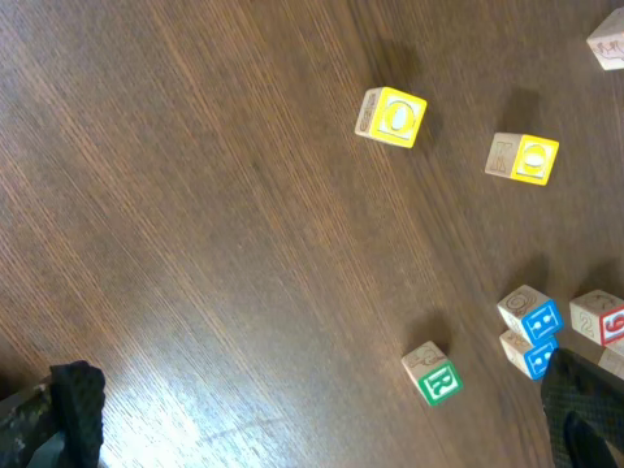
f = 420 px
the yellow-faced cube at pixel (391,112) width estimate:
1.5 inches
the yellow-faced cube at pixel (391,112) distance from lens:
10.1 inches
